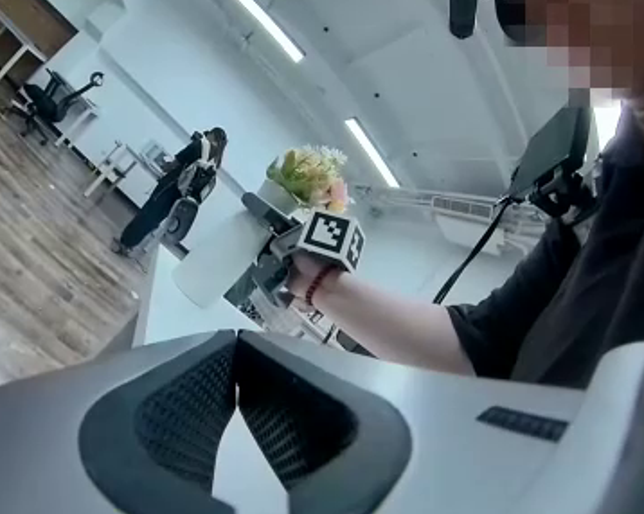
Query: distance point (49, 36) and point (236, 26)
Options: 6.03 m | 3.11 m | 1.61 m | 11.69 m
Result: 3.11 m
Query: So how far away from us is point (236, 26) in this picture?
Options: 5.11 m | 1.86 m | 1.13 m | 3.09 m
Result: 3.09 m
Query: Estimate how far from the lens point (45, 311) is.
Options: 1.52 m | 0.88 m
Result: 0.88 m
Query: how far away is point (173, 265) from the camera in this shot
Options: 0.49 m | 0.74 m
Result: 0.49 m
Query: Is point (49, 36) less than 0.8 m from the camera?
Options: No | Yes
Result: No
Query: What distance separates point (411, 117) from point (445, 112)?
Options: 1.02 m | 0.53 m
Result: 0.53 m
